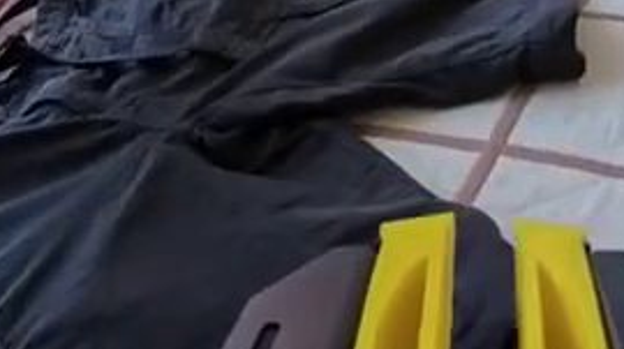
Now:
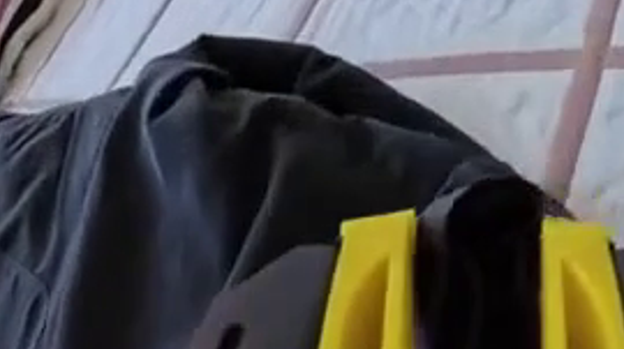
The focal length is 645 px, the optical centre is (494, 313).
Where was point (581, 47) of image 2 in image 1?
[487, 140]
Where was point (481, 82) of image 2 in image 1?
[414, 147]
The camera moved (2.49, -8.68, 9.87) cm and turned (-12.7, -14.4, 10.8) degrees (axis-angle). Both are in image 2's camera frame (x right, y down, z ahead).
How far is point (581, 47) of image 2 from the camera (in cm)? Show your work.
In image 1: (487, 140)
Lens distortion: too large to triangulate
Depth ~ 25.2 cm
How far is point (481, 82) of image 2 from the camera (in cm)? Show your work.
In image 1: (414, 147)
Lens distortion: too large to triangulate
Depth ~ 26.4 cm
